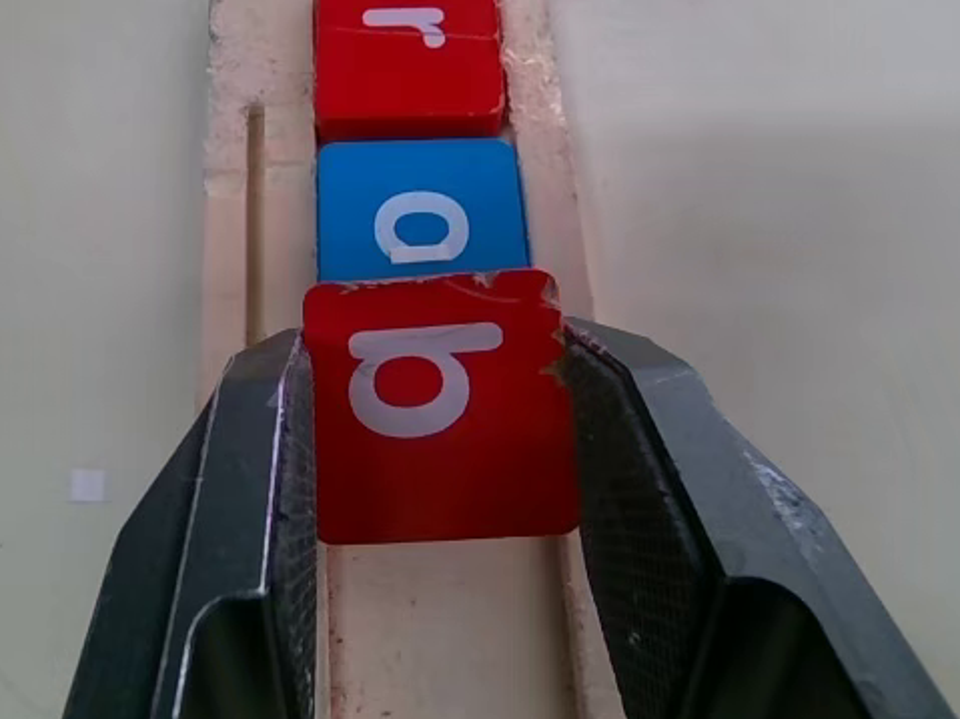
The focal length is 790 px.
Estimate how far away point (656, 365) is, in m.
0.078
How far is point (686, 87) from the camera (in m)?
0.138
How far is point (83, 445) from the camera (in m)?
0.117
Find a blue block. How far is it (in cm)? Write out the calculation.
Location: (405, 207)
Edge pixels: (317, 213), (521, 202)
Size in the image = √((521 − 317)² + (213 − 202)²) = 204 px
True size ≈ 3.1 cm
Distance from the camera = focal length × true size / size in the image = 790 × 3.1 / 204 = 12.0 cm
